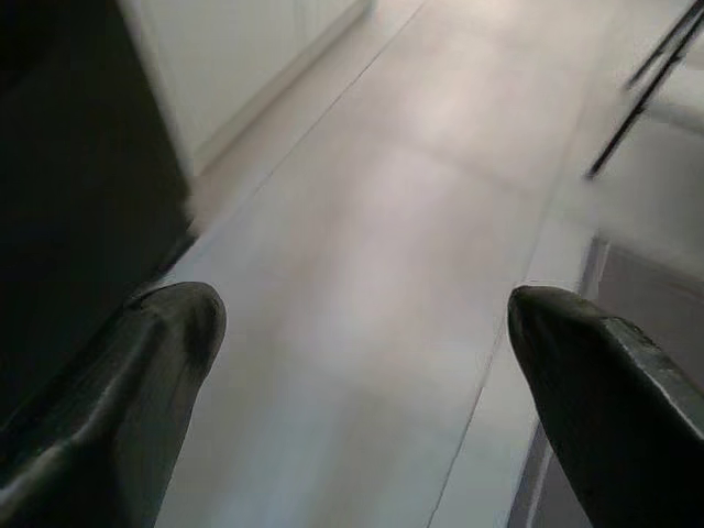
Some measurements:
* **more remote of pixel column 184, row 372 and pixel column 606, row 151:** pixel column 606, row 151
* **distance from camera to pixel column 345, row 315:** 84.0cm
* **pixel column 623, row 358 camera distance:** 6.7cm
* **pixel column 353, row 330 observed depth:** 82.9cm
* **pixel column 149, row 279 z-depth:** 81.5cm
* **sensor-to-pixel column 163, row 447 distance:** 7.4cm
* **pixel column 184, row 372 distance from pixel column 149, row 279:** 80.9cm
